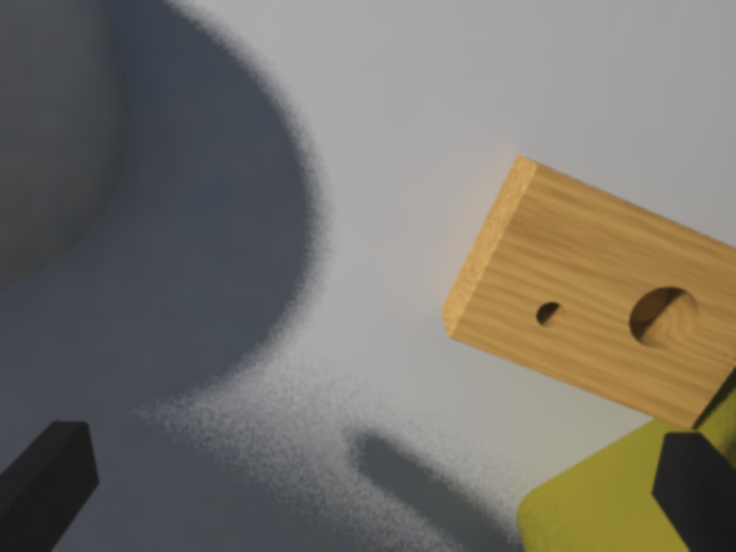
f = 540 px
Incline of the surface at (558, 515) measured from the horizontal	90 degrees
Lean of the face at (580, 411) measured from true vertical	90 degrees
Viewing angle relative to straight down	20 degrees
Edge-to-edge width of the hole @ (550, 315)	0.006 metres
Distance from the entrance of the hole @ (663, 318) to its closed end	0.014 metres
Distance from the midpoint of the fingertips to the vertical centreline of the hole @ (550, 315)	0.040 metres
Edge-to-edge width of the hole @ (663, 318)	0.015 metres
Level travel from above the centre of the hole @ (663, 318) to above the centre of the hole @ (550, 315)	0.025 metres
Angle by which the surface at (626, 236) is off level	0 degrees
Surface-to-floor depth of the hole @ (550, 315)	0.008 metres
